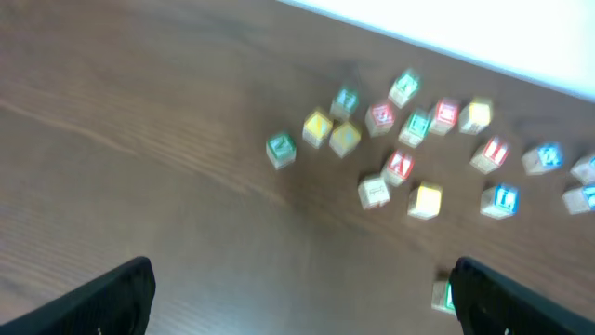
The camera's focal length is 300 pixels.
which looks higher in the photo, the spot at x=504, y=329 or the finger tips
the finger tips
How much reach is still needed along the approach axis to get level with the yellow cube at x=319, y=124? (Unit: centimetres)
32.7cm
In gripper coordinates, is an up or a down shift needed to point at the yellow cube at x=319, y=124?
down
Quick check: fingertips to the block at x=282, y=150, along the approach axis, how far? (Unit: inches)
11.6in
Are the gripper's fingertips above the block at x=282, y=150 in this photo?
no
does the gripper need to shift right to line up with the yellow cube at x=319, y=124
yes
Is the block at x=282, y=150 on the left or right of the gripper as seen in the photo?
left
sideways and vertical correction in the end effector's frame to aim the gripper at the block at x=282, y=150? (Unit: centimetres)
2.3cm to the left, 8.2cm down
